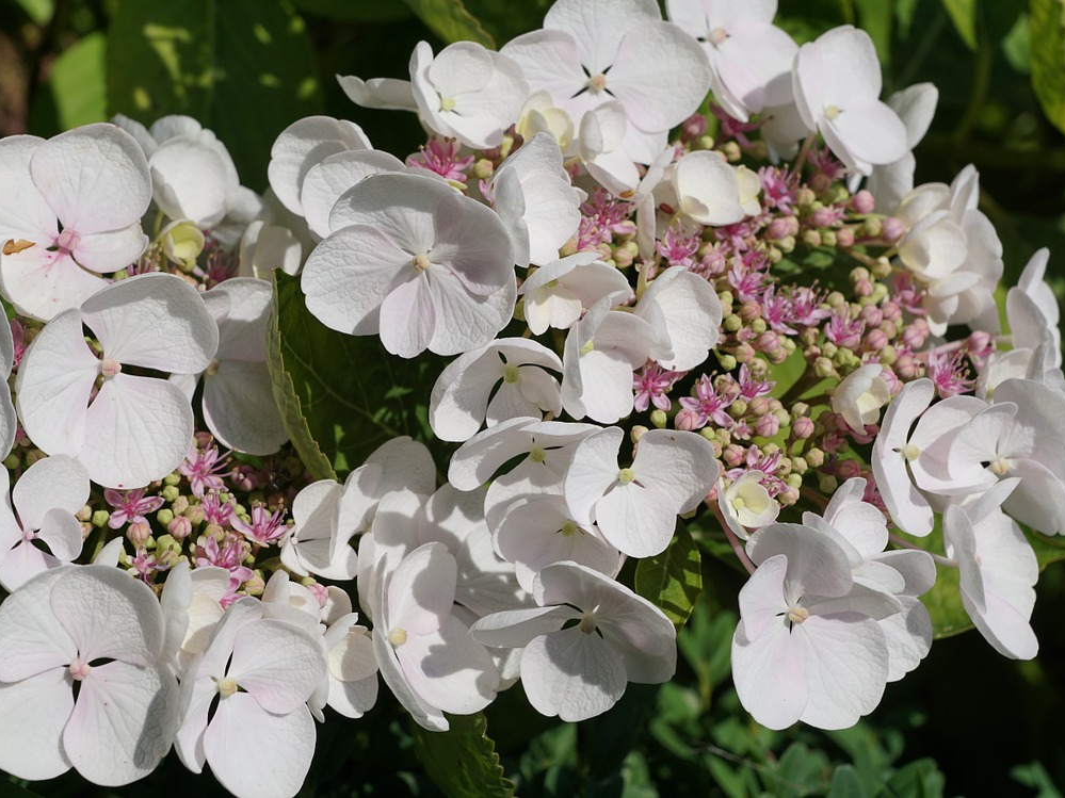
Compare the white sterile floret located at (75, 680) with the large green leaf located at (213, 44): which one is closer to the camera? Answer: The white sterile floret.
